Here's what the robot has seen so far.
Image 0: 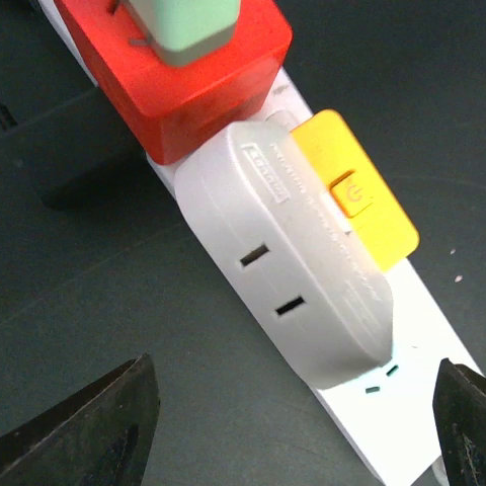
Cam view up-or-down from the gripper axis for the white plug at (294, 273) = up
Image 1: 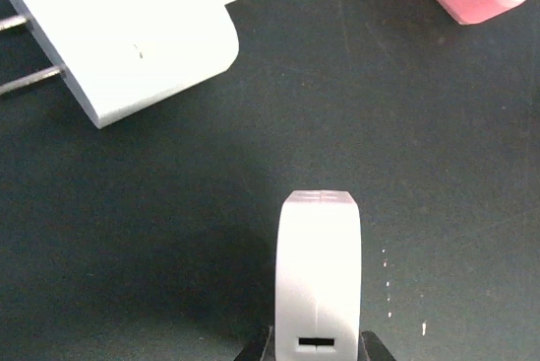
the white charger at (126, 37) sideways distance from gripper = 45 millimetres to the left
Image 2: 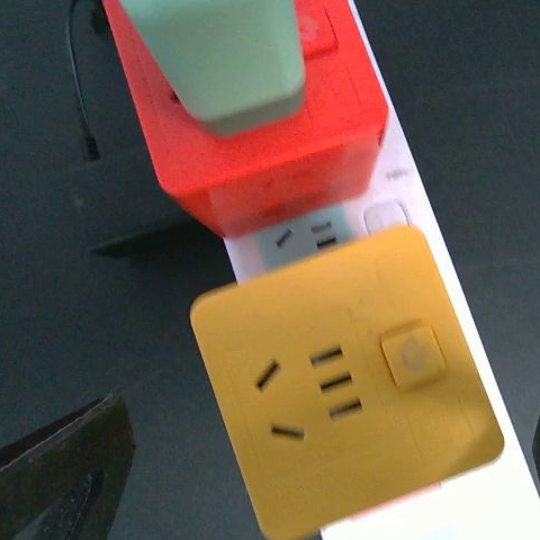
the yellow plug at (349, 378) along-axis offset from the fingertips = 9 millimetres
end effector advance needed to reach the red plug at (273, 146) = 37 millimetres
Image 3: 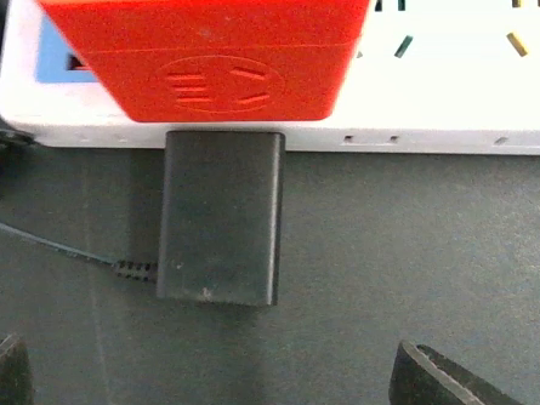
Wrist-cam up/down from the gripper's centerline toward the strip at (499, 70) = up
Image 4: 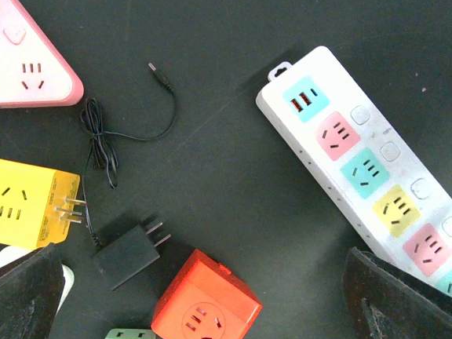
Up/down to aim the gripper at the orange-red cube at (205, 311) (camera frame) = down
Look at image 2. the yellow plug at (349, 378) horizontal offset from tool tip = 3 millimetres to the right
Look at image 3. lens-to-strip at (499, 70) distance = 122 millimetres
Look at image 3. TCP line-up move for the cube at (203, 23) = 2 millimetres to the left, then 65 millimetres up
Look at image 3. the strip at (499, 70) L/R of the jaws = right
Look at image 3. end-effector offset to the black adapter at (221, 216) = 2 millimetres to the right, then 12 millimetres up, then 47 millimetres forward
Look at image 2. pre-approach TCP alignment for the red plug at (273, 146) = 15 millimetres to the left, then 53 millimetres up
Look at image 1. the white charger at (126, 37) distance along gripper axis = 28 millimetres
